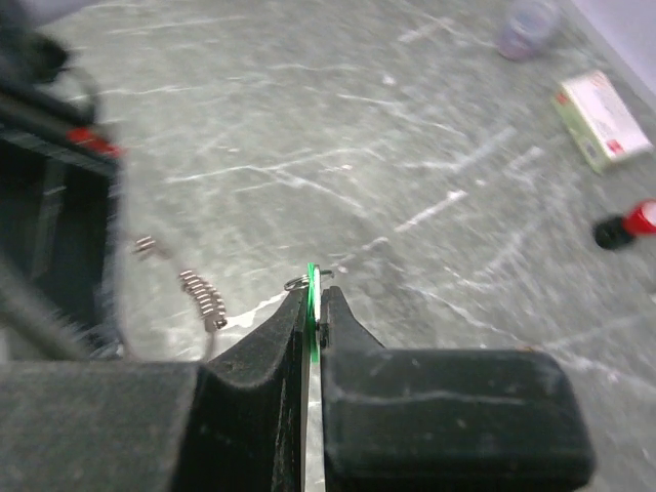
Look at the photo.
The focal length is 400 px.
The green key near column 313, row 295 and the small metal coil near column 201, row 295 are 37 cm apart.
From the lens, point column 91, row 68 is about 55 cm away.
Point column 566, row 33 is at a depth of 54 cm.
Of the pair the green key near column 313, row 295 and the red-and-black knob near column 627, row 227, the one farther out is the red-and-black knob.
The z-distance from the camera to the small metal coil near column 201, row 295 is 46 cm.
